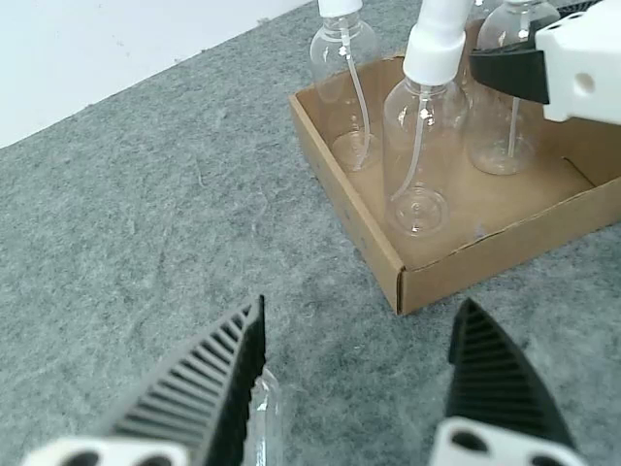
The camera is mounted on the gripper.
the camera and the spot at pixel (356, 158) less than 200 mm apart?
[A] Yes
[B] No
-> B
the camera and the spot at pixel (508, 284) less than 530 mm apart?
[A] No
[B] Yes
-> B
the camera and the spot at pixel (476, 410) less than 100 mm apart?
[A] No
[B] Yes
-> B
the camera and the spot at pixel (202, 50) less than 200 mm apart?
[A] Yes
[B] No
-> B
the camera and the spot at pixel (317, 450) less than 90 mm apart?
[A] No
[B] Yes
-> A
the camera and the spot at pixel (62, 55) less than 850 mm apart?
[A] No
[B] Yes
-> B
